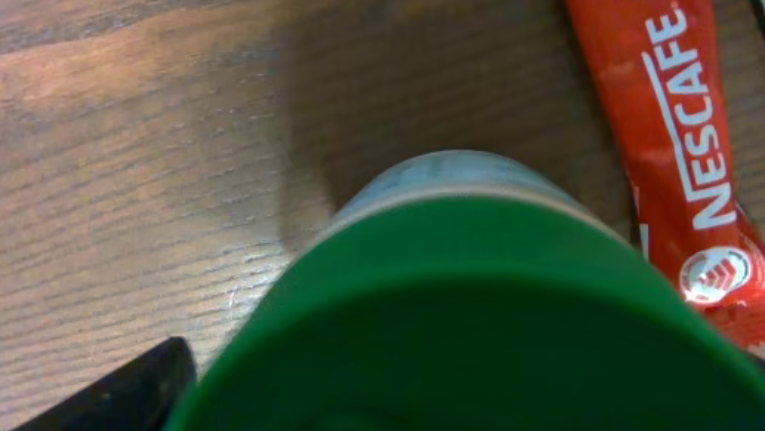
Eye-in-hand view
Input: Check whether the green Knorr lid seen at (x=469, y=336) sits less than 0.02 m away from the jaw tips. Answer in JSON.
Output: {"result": false}
